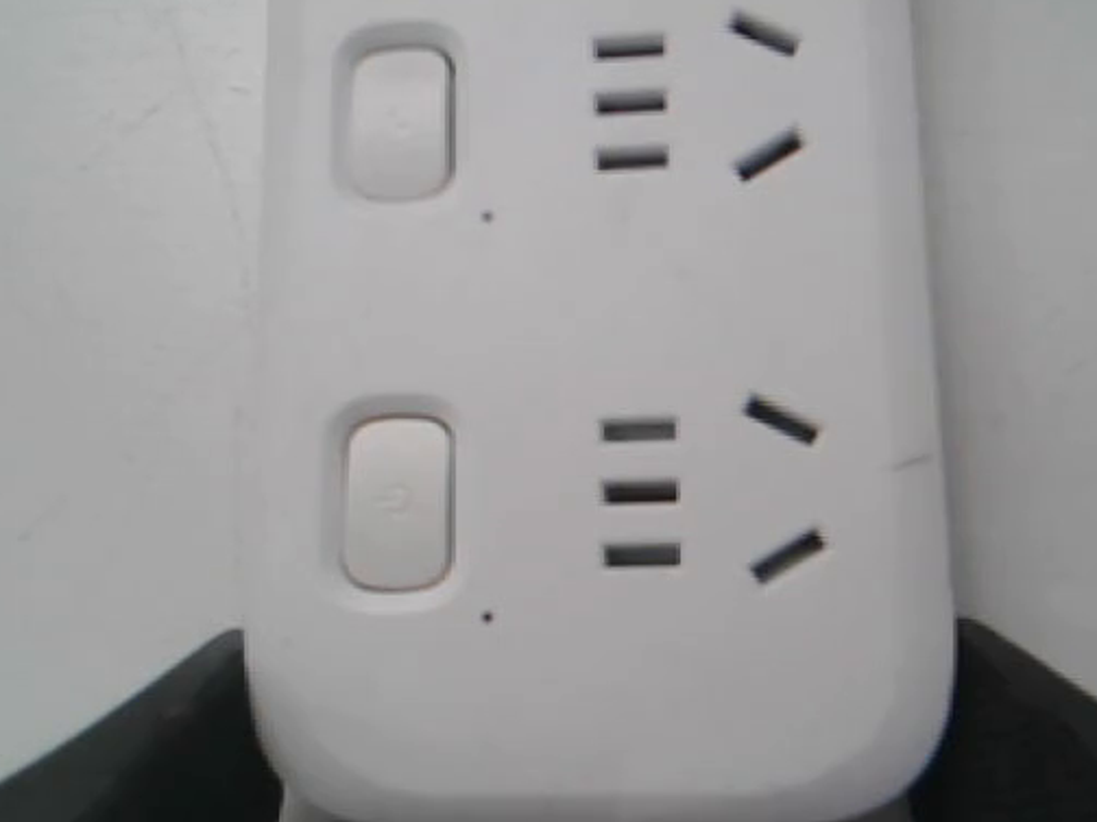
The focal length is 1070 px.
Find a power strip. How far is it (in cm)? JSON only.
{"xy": [596, 548], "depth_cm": 9.5}
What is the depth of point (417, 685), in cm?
9.4
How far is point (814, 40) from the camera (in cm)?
10.4
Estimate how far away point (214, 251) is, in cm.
14.4
